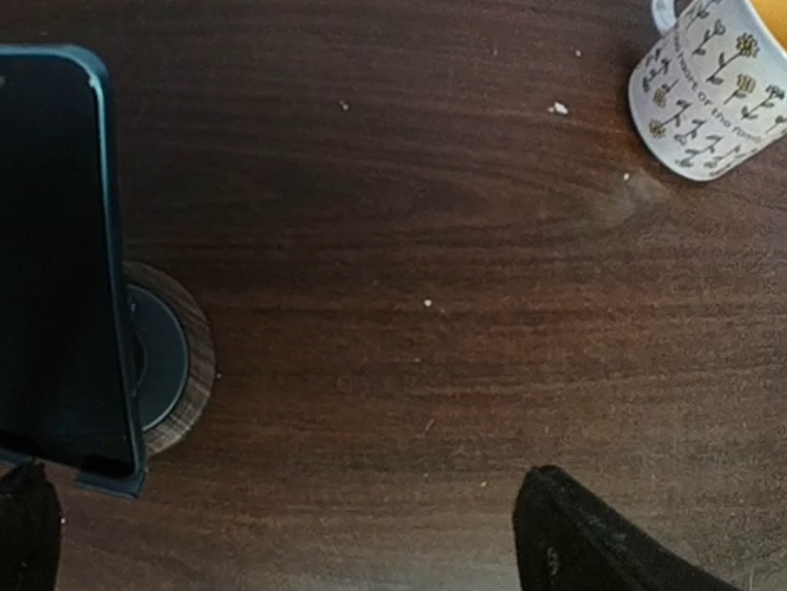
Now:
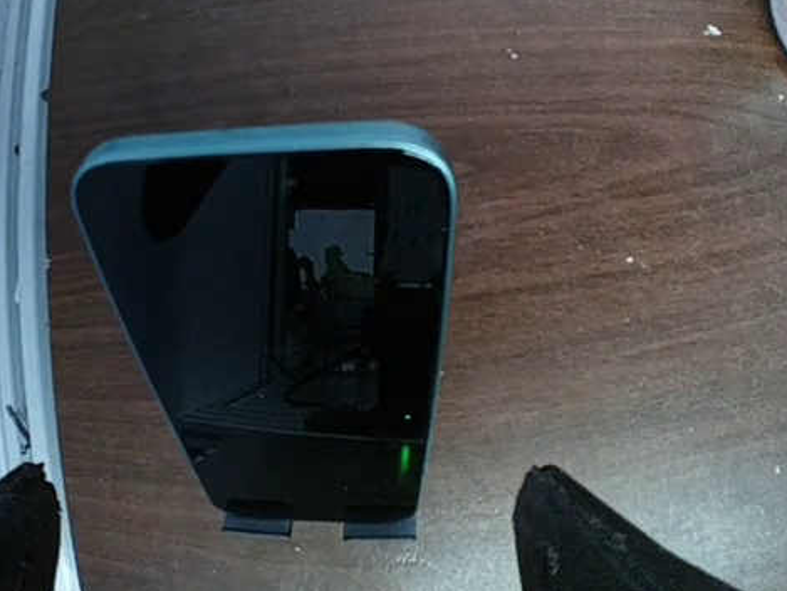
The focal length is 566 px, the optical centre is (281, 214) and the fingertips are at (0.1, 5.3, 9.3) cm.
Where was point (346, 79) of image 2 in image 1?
[188, 107]
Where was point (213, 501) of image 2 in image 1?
out of view
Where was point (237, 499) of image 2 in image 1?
out of view
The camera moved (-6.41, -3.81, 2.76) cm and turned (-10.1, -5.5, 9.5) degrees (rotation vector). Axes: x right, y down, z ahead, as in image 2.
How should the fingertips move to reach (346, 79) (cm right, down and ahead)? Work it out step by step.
In image 1: (188, 107)
Lens distortion: small
Without the rotation = (188, 107) rotated by (10.1, 5.5, -9.5) degrees = (215, 15)
Shift in x = 215 - 346 = -131 px
Pixels from centre = 215 - 281 = -66 px
Depth = (focal length · move right - pixels from centre · move ahead) / shift = (566 · (-6.41) - (-66) · 2.76) / (-131) = (-3628.06 - (-182.16)) / (-131) = -3445.9 / (-131) = 26.3 cm
Right of the camera = (x - centre x) · depth / focal length = (346 - 281) · 26.3 / 566 = 3.0 cm
Down from the camera = (y - centre y) · depth / focal length = (79 - 214) · 26.3 / 566 = -6.3 cm
From the fingertips = (right, down, depth) - fingertips = (3.0, -6.3, 26.3) - (0.1, 5.3, 9.3) = (2.9, -11.6, 17.0) cm
Would closing now pinch that exact spot? no
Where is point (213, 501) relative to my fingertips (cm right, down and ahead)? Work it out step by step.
In image 1: out of view, so can't triangulate
Depth ≈ 17.6 cm
Right of the camera ≈ -2.3 cm
Down from the camera ≈ 9.8 cm
From the fingertips = (right, down, depth) - fingertips = (-2.3, 9.8, 17.6) - (0.1, 5.3, 9.3) = (-2.4, 4.5, 8.3) cm
Would closing now pinch that exact spot? no
